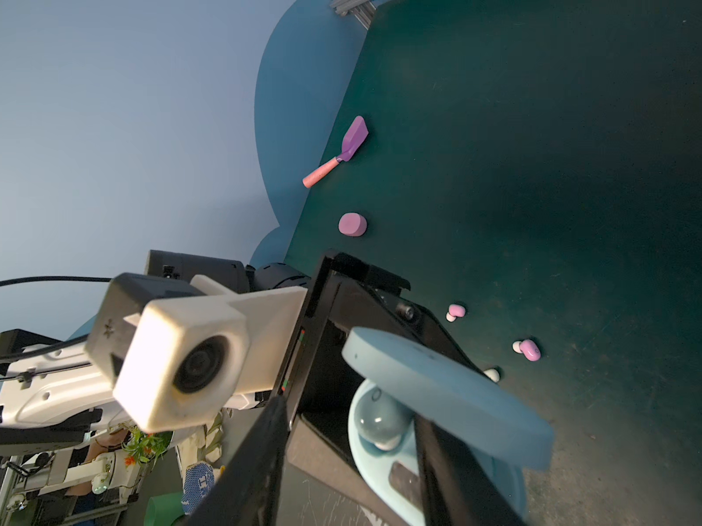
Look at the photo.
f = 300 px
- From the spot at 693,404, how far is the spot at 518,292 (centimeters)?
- about 15.5 cm
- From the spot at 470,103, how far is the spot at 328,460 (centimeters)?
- about 50.8 cm
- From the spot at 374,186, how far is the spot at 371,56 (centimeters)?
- about 33.0 cm
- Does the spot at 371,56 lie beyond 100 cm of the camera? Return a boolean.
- false
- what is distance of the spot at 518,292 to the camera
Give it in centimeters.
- about 37.3 cm
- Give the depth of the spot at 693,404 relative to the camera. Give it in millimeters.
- about 269 mm
